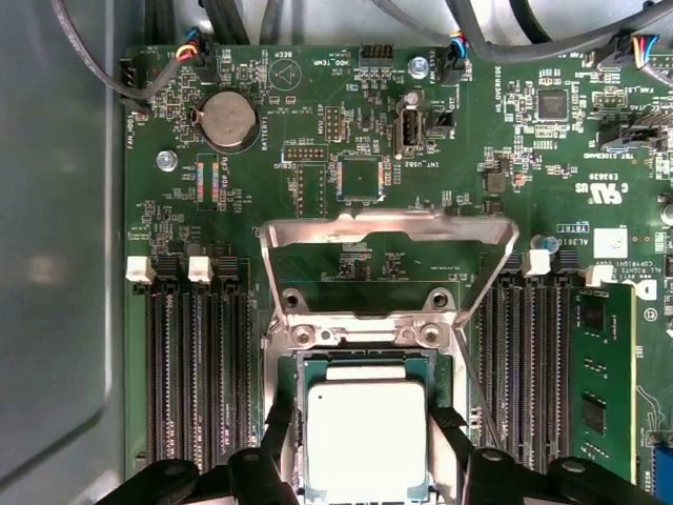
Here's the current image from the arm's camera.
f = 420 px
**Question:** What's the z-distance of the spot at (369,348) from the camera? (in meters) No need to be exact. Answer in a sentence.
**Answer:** The z-distance from the camera to the spot at (369,348) is 0.15 meters.

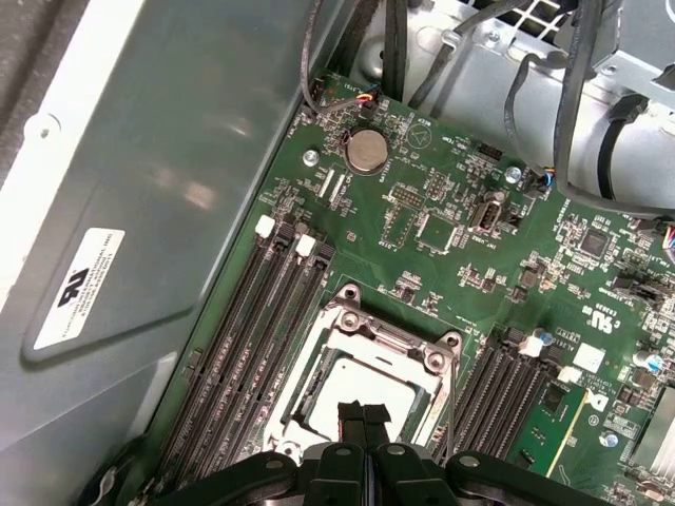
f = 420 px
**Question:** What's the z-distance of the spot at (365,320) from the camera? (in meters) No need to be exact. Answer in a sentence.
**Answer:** The z-distance from the camera to the spot at (365,320) is 0.20 meters.

